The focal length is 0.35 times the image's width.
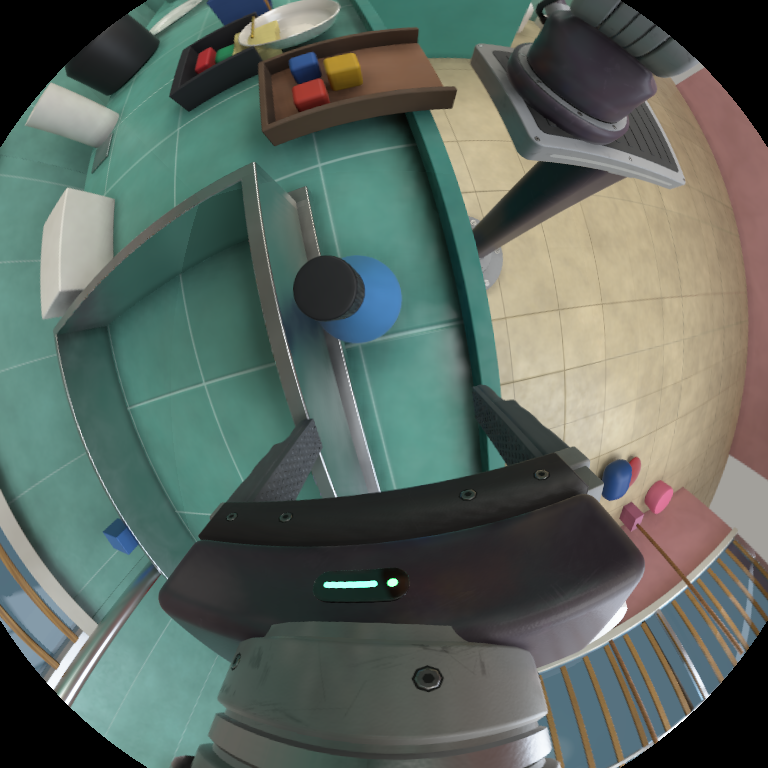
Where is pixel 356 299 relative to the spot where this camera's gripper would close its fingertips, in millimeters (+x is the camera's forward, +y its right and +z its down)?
(-76, -18, -59)

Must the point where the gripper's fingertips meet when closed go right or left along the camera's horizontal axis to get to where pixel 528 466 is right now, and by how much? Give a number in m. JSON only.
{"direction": "right", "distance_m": 0.033}

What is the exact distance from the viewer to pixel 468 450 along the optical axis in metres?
0.32

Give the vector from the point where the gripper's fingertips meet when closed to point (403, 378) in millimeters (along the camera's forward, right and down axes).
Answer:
(112, 14, -30)

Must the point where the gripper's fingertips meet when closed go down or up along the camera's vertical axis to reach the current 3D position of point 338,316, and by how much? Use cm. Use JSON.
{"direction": "up", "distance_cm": 5.1}

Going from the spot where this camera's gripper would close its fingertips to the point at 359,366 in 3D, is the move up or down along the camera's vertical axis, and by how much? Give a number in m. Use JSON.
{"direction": "up", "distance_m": 0.043}

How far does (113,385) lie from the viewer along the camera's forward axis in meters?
0.31

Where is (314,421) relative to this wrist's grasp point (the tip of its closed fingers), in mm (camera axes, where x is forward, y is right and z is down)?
(1, -56, 2)

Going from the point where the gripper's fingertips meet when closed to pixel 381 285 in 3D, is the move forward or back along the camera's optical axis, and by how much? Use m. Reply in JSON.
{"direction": "back", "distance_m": 0.025}

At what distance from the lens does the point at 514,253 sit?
3.355ft

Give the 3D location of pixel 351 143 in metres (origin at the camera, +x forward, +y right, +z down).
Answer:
(0.227, -0.038, -0.280)

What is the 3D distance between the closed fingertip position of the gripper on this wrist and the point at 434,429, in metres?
0.14

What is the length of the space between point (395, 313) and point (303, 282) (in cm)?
9.1

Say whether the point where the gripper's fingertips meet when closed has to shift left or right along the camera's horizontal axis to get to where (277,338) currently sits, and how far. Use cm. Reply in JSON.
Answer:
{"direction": "left", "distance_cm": 8.0}

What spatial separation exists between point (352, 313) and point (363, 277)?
0.03 metres

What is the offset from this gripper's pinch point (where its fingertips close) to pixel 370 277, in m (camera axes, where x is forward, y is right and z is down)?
(-0.034, -0.015, -0.086)

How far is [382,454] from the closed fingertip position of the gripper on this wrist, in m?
0.15

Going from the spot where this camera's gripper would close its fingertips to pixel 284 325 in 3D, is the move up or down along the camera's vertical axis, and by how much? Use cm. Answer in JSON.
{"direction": "up", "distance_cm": 6.4}

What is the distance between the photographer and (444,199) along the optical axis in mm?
213

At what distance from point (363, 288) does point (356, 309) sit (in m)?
0.01
